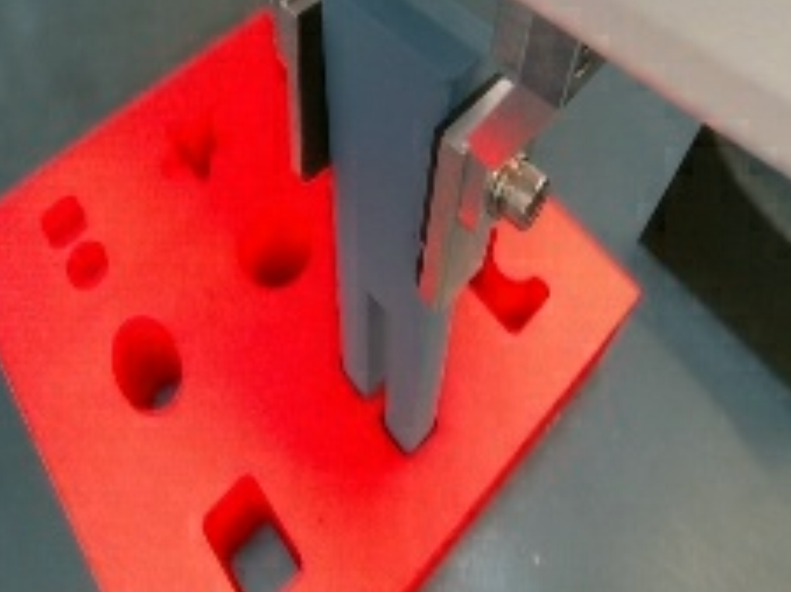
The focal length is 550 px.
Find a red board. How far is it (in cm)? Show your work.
Pixel: (176, 239)
Edges: (15, 192), (445, 545)
Apparent size = √((445 − 15)² + (545 − 192)²) = 556 px
Actual size ≈ 23.8 cm
Depth = focal length × actual size / apparent size = 550 × 23.8 / 556 = 23.5 cm
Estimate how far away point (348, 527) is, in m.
0.205
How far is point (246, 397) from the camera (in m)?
0.226
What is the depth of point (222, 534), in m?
0.223
